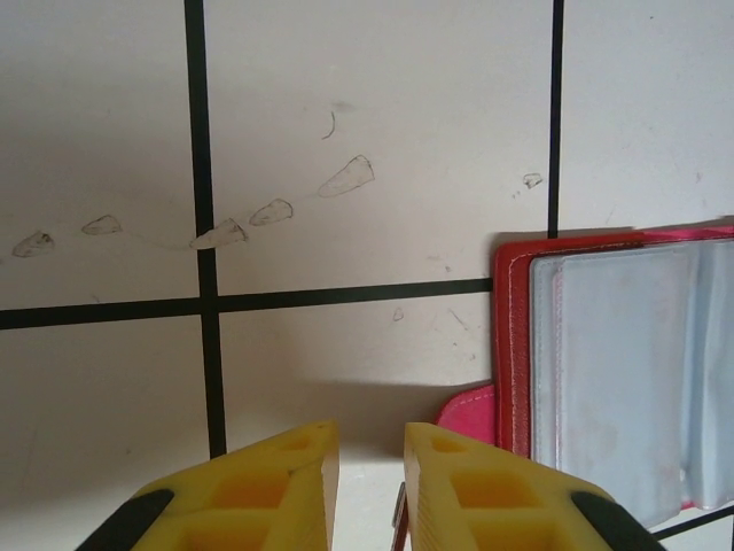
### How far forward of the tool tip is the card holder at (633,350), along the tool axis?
Something like 50 mm.

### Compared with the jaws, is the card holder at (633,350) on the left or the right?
From what I can see, right.

